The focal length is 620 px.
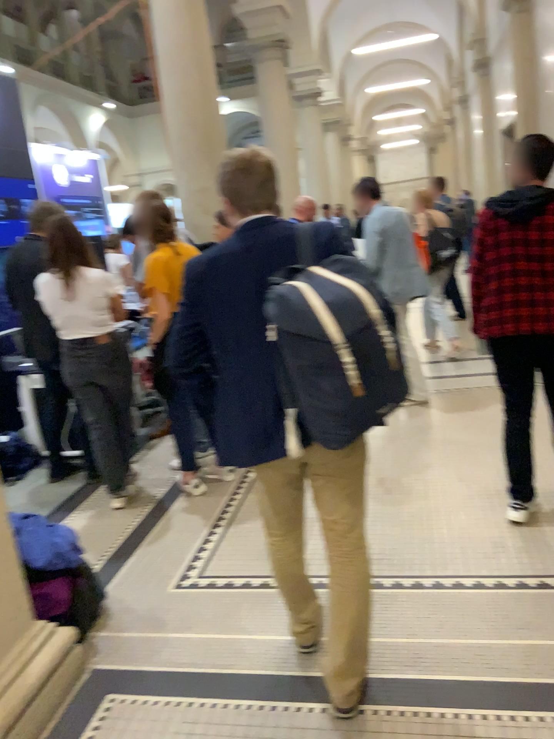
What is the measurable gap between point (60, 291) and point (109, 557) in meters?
1.41

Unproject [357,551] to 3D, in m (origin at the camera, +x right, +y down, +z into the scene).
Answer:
(0.24, 0.56, 1.88)

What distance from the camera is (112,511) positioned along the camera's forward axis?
3.59 metres

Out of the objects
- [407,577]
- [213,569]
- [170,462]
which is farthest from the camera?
[170,462]

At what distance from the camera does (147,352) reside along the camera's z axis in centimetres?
368

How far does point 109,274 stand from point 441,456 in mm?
2240

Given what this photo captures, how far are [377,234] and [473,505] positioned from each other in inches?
86.1

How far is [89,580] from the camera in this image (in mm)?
2525

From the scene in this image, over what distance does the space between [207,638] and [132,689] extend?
1.09ft

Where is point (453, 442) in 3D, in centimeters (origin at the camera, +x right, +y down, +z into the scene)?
(113, 48, 398)

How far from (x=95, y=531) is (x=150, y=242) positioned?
69.3 inches

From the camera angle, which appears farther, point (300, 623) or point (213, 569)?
point (213, 569)

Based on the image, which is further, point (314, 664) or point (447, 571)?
point (447, 571)

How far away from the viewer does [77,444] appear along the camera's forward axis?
4.19 meters

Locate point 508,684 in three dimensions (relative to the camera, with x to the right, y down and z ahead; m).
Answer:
(0.72, 1.00, 1.94)

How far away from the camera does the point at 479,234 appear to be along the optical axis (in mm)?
2887

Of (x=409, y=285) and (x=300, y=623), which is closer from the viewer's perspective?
(x=300, y=623)

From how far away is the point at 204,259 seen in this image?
1.79 meters

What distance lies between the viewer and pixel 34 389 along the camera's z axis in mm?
4238

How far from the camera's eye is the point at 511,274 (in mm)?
2787

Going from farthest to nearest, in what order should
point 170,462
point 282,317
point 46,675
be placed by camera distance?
point 170,462, point 46,675, point 282,317

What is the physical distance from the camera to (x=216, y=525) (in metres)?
3.26

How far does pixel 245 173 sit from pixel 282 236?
23 centimetres
